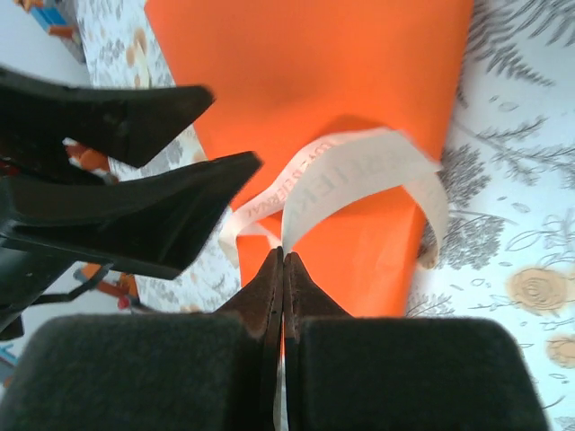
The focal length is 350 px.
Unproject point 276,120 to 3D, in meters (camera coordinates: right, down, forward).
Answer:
(-0.010, -0.073, 0.277)

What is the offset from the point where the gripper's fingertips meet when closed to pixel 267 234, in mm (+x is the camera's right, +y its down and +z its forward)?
(-17, -1, 155)

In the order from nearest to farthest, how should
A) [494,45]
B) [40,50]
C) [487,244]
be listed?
[494,45]
[487,244]
[40,50]

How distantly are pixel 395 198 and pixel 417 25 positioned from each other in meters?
0.101

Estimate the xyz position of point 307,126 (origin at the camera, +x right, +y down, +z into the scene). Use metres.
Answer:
(0.014, -0.065, 0.260)

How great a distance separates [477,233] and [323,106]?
133 mm

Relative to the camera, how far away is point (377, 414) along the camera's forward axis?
0.029 metres

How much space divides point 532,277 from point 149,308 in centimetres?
65.0

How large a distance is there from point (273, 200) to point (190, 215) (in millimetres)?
112

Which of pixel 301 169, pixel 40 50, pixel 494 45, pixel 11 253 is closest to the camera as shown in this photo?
pixel 11 253

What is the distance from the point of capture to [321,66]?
0.792ft

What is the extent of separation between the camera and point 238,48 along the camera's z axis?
0.284m

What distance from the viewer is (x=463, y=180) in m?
0.228

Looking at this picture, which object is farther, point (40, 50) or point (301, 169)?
point (40, 50)

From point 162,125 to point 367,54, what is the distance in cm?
13.7

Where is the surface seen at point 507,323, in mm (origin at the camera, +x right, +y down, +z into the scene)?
(141, 71, 227)

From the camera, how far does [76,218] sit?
13.7 centimetres

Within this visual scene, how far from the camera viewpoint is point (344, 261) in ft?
0.855

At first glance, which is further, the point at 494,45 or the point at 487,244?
the point at 487,244

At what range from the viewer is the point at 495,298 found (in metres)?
0.229

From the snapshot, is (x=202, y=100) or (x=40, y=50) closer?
(x=202, y=100)

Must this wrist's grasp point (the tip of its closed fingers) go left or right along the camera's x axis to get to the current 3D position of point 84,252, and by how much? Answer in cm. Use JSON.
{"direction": "left", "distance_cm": 8.6}

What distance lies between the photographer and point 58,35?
674 mm

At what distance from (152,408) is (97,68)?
726mm

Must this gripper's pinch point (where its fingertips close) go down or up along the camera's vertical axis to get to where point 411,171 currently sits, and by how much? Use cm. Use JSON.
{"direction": "up", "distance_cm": 4.4}

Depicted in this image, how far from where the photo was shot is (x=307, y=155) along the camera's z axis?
0.261 m

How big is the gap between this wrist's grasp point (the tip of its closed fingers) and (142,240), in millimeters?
81
